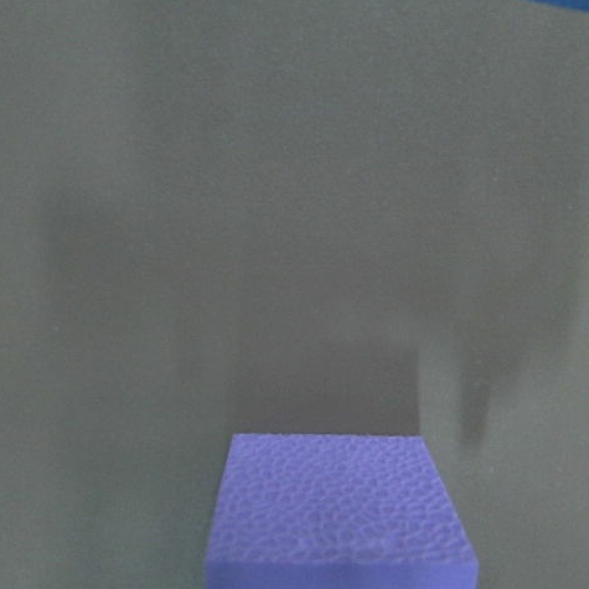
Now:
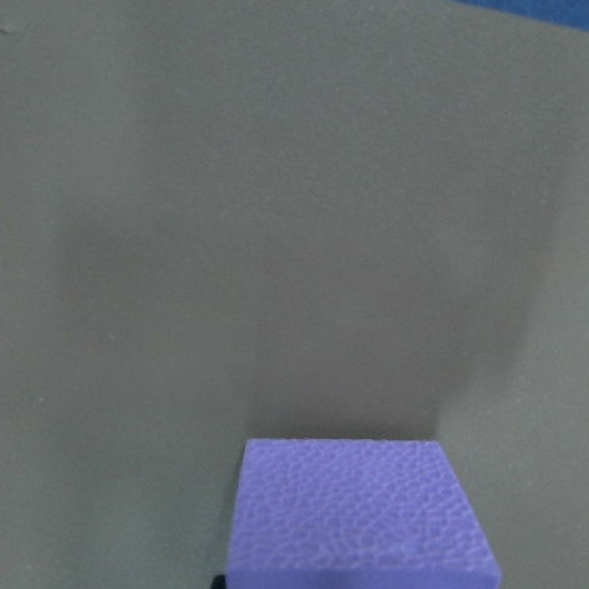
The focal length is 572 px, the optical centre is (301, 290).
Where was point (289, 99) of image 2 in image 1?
[243, 68]
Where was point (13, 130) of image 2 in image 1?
out of view
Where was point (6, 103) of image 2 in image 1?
out of view
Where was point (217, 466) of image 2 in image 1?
[200, 458]
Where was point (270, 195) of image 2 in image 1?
[231, 172]
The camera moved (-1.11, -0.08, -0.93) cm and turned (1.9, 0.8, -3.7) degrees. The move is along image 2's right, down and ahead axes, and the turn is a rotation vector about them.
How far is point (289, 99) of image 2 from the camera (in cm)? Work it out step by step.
Match in image 1: (243, 68)
Lens distortion: small
Without the rotation = (243, 68) rotated by (-1.9, -0.8, 3.7) degrees = (249, 86)
Parallax in x = 249 - 289 = -40 px
Pixels from centre = 249 - 301 = -52 px
Depth = (focal length * move right - pixels from centre * move ahead) / parallax = (572 * (-1.11) - (-52) * (-0.93)) / (-40) = (-634.92 - 48.36) / (-40) = -683.28 / (-40) = 17.1 cm
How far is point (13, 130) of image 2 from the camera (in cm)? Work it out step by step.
Match in image 1: out of view, so can't triangulate
Depth ~ 17.1 cm
